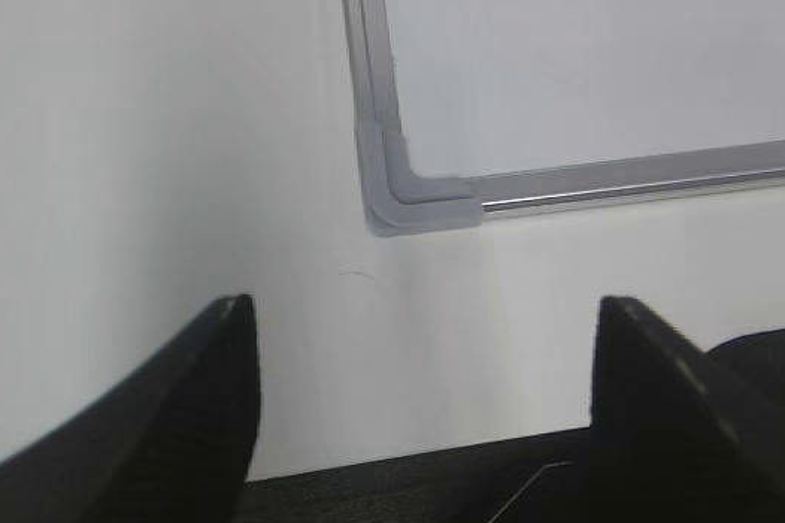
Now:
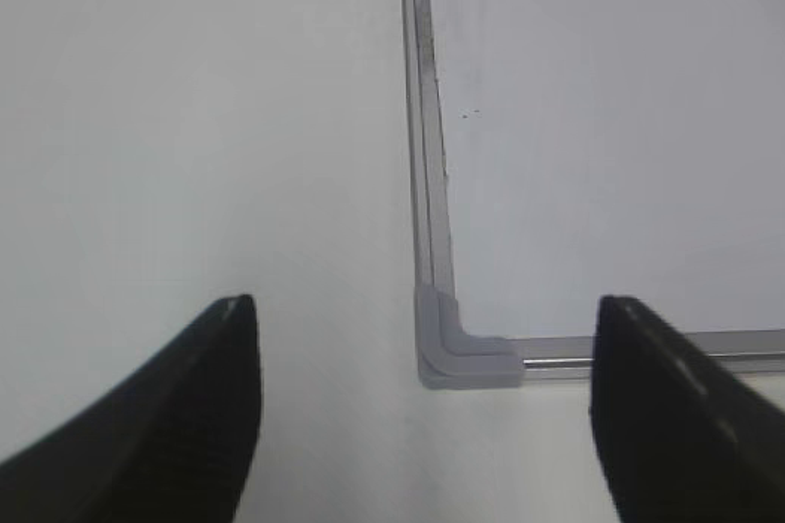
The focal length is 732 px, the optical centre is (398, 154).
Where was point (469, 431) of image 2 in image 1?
[425, 280]
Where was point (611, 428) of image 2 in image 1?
on the gripper
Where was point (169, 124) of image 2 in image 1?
out of view
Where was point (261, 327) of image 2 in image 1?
[181, 184]
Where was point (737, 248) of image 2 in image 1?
[722, 47]
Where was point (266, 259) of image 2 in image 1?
[175, 100]
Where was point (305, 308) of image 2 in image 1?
[229, 157]
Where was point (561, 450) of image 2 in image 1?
[524, 291]
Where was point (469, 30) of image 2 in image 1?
out of view
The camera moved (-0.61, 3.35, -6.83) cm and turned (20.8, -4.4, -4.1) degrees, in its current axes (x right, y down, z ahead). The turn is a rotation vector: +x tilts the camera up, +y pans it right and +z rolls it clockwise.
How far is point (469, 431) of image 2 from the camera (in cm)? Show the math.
Same point in image 1: (425, 280)
Lens distortion: small
Corrected for the turn = (425, 280) rotated by (-20.8, 4.4, 4.1) degrees = (469, 592)
Disparity in y = 592 - 431 = 161 px
Pixels from centre = 592 - 154 = 438 px
Depth = (focal length × move down - pixels from centre × move ahead) / disparity = (732 × 3.35 - 438 × (-6.83)) / 161 = (2452.2 - (-2991.54)) / 161 = 5443.74 / 161 = 33.8 cm
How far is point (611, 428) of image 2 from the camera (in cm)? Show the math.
Same point in image 1: it moves with the camera, so can't triangulate
Depth by eye ≈ 10.9 cm
